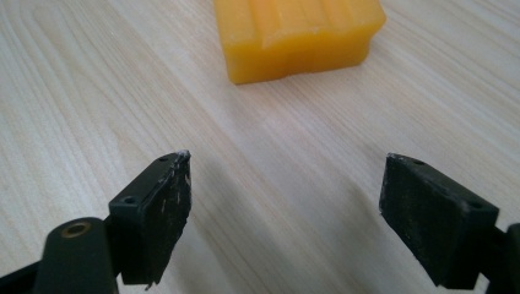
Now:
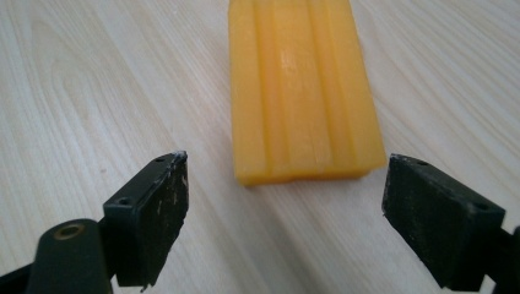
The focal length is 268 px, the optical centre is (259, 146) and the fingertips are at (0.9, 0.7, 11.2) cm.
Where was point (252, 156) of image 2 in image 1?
[238, 25]
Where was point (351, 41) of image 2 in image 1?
out of view
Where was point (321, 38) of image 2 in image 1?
out of view
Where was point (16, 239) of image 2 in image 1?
out of view
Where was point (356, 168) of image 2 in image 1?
[354, 28]
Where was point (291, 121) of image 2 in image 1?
out of view
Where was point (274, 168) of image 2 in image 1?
[264, 38]
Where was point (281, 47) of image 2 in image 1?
out of view
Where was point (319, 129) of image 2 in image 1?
out of view
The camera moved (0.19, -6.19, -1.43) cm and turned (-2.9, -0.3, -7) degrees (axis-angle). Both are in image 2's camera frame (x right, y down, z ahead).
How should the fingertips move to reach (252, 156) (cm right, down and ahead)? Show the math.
Match in image 1: (238, 25)
Lens distortion: small
Corrected for the turn = (238, 25) rotated by (2.9, 0.3, 7) degrees = (255, 7)
Parallax in y = 7 - 156 = -149 px
Pixels from centre = 7 - 146 = -139 px
Depth = (focal length * move down - pixels from centre * move ahead) / parallax = (268 * (-6.19) - (-139) * (-1.43)) / (-149) = (-1658.92 - 198.77) / (-149) = -1857.69 / (-149) = 12.5 cm
Right of the camera = (x - centre x) * depth / focal length = (252 - 259) * 12.5 / 268 = -0.3 cm
Down from the camera = (y - centre y) * depth / focal length = (156 - 146) * 12.5 / 268 = 0.5 cm
From the fingertips = (right, down, depth) - fingertips = (-0.3, 0.5, 12.5) - (0.9, 0.7, 11.2) = (-1.2, -0.2, 1.3) cm
Would closing now pinch that exact spot? maybe
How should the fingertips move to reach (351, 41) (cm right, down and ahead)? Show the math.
Match in image 1: out of view, so can't triangulate
Estimated depth: about 14.4 cm
Right of the camera = (x - centre x) * depth / focal length = (351 - 259) * 14.4 / 268 = 4.9 cm
Down from the camera = (y - centre y) * depth / focal length = (41 - 146) * 14.4 / 268 = -5.6 cm
From the fingertips = (right, down, depth) - fingertips = (4.9, -5.6, 14.4) - (0.9, 0.7, 11.2) = (4.0, -6.3, 3.2) cm
Would closing now pinch that exact spot? no
